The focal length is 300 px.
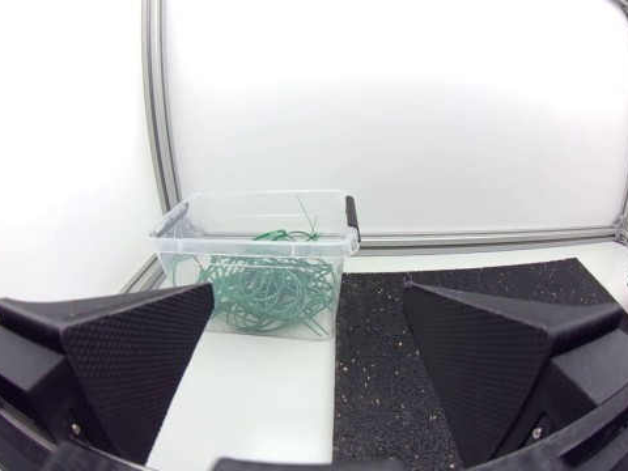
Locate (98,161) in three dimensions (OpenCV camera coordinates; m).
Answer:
(-0.360, -0.117, 0.390)

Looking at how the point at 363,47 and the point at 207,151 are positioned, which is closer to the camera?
the point at 363,47

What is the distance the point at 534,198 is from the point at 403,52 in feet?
1.574

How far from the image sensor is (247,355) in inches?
15.42

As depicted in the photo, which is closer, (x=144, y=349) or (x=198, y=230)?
(x=144, y=349)

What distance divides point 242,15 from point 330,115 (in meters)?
0.282

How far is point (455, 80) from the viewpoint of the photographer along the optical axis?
49.6cm

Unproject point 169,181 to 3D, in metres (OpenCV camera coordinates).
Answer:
(-0.316, -0.115, 0.587)

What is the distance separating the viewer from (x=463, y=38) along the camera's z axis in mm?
452

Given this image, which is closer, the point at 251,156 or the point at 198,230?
the point at 198,230

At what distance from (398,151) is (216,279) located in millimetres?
430

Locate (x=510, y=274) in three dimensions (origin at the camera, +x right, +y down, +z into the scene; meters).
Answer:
(0.399, 0.086, 0.505)

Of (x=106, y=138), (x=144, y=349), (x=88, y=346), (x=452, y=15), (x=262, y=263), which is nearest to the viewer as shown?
(x=88, y=346)

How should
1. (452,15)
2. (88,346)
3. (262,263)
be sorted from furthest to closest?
(452,15), (262,263), (88,346)

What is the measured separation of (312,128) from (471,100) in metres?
0.348

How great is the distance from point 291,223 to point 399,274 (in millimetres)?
226

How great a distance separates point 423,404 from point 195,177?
0.612m

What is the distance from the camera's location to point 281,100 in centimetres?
54.1

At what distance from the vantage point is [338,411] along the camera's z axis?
0.979ft

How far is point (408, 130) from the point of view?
554mm

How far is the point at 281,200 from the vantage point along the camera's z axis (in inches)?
19.12

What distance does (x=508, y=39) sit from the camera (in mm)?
435

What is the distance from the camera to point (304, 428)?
0.287 meters
